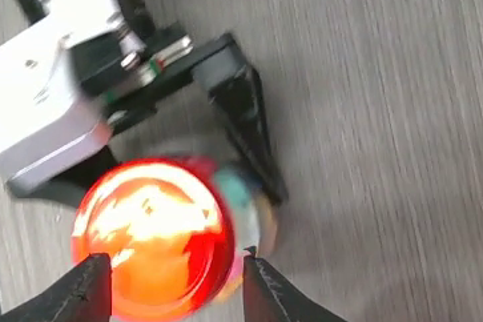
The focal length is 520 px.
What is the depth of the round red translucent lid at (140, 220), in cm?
19.4
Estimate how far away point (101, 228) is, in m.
0.199
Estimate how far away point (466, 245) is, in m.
0.284
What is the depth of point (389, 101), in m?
0.294
